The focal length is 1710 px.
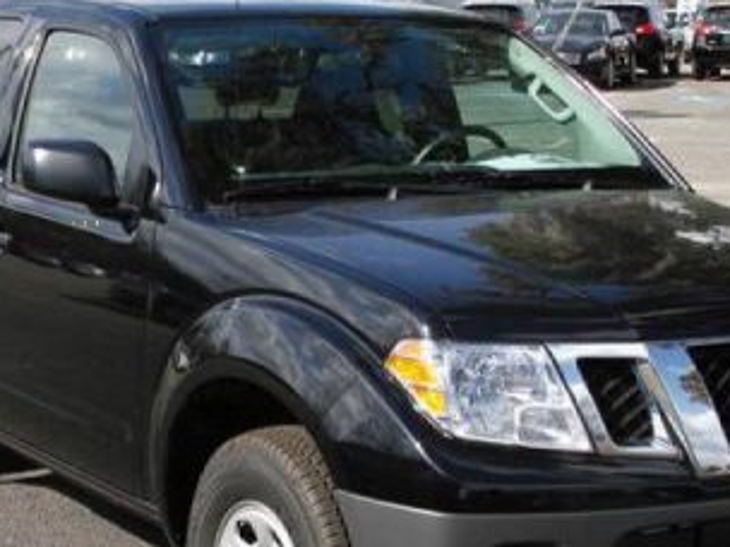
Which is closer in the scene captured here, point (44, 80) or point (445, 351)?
point (445, 351)

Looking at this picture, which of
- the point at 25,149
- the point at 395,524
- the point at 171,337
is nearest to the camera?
the point at 395,524

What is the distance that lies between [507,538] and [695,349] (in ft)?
2.04

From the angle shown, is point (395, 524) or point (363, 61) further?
point (363, 61)

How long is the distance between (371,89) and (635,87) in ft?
93.1

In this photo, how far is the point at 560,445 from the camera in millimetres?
3743

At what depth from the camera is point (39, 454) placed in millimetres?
5321

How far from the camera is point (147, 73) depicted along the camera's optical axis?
490 cm

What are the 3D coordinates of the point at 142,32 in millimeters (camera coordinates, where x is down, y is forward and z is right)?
(-705, 5022, -649)

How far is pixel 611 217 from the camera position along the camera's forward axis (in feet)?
15.3

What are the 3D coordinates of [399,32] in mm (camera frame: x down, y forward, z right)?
(-764, 5447, 110)

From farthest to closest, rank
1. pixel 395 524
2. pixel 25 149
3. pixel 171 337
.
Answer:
pixel 25 149 > pixel 171 337 > pixel 395 524

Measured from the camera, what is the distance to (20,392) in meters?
5.29

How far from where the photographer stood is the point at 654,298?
3.92m

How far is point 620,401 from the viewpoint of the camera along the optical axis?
3.80 m

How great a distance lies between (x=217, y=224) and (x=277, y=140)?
1.60 feet

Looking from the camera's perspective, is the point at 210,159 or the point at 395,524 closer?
the point at 395,524

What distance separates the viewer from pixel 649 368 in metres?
3.80

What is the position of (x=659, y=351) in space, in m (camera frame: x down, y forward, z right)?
(0.17, 3.81, 0.65)

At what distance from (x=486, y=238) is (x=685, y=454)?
2.83 feet

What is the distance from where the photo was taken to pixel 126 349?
4705 millimetres

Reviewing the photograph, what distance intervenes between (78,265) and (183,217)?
1.58ft

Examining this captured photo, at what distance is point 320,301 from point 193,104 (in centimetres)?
106
